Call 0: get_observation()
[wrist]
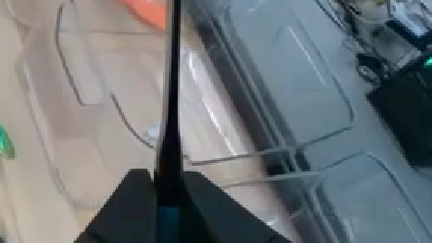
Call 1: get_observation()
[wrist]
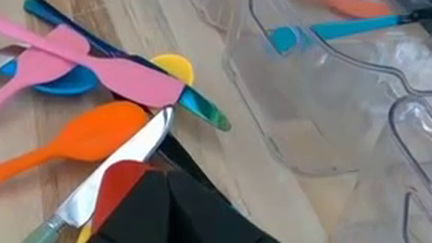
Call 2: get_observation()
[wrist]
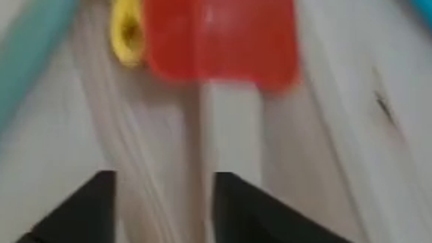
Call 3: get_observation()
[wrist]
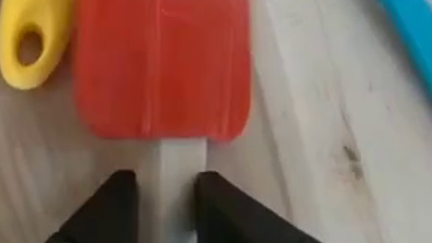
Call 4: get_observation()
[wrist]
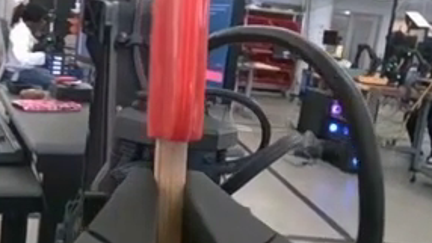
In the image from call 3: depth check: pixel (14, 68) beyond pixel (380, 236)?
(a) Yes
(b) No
(b)

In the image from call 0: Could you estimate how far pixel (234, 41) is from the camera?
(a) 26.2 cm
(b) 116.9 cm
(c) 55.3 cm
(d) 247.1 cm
(c)

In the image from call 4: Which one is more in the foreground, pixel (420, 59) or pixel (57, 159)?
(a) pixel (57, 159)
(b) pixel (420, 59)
(a)

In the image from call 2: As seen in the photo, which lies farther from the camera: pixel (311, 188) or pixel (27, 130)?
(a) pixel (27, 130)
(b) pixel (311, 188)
(b)

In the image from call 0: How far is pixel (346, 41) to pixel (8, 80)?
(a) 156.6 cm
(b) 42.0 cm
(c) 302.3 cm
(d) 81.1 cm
(c)

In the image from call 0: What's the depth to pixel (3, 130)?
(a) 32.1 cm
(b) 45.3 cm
(a)

